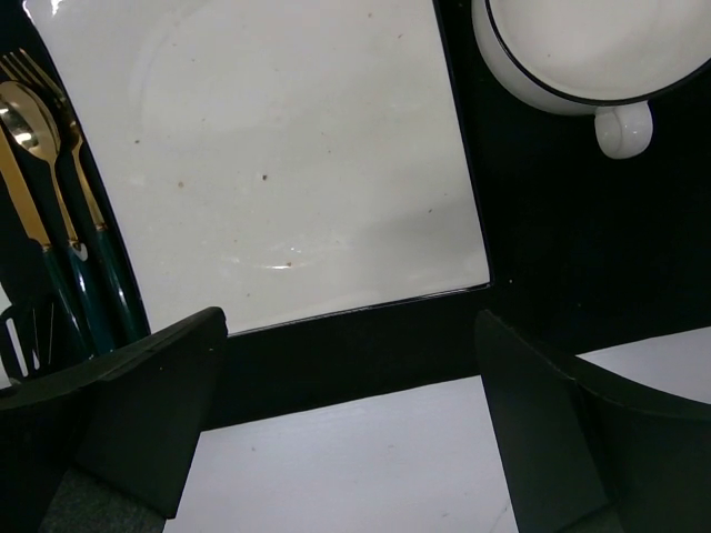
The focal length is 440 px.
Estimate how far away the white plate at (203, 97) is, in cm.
25.5
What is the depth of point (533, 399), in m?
0.09
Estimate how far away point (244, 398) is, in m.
0.29
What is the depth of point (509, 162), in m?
0.23
